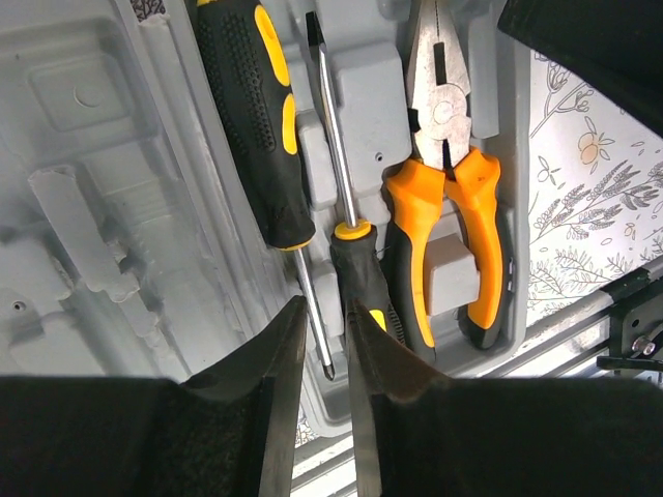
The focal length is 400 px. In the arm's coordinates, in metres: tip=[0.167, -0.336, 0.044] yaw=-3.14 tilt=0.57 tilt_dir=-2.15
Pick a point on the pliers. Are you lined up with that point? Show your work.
Pliers: pixel (442, 166)
Going straight down, the gripper lands at: (313, 288)
Error right in the image ≈ 0.055 m
Error up in the image ≈ 0.045 m
Image right, in the arm's axes = (cos(yaw), sin(yaw)) = (cos(-3.14), sin(-3.14)) = (-1.000, -0.002)
Image up, in the arm's axes = (-sin(yaw), cos(yaw)) = (0.002, -1.000)
Move = error right · image right + error up · image up = 0.055 · (-1.000, -0.002) + 0.045 · (0.002, -1.000) = (-0.055, -0.045) m
Target = tip + move = (0.167, -0.336) + (-0.055, -0.045) = (0.112, -0.381) m
Length of the move = √((-0.055)² + (-0.045)²) = 0.071 m
Lined up (within 0.02 m)? 0.071 ≥ 0.02, so no
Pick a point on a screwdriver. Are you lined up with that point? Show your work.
Screwdriver: pixel (240, 49)
Going straight down, the gripper lands at: (313, 288)
Error right in the image ≈ -0.022 m
Error up in the image ≈ 0.084 m
Image right, in the arm's axes = (cos(yaw), sin(yaw)) = (cos(-3.14), sin(-3.14)) = (-1.000, -0.002)
Image up, in the arm's axes = (-sin(yaw), cos(yaw)) = (0.002, -1.000)
Move = error right · image right + error up · image up = -0.022 · (-1.000, -0.002) + 0.084 · (0.002, -1.000) = (0.022, -0.084) m
Target = tip + move = (0.167, -0.336) + (0.022, -0.084) = (0.189, -0.420) m
Length of the move = √(0.022² + (-0.084)²) = 0.087 m
Lined up (within 0.02 m)? 0.087 ≥ 0.02, so no
